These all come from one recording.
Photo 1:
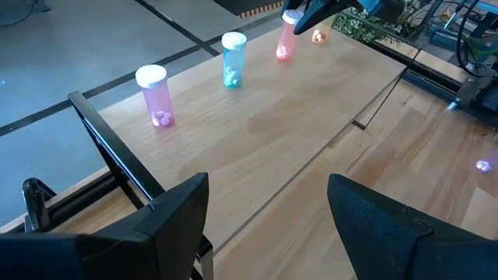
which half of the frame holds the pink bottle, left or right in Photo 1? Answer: left
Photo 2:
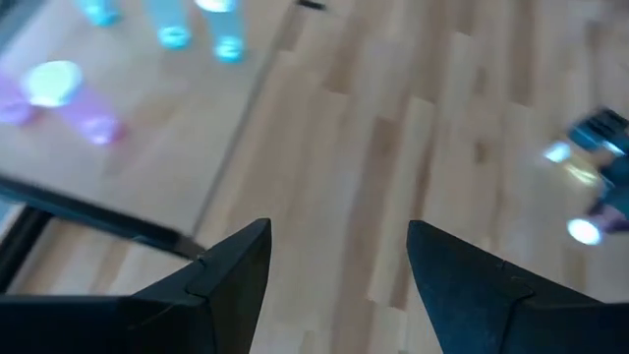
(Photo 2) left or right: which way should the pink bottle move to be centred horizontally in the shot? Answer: right
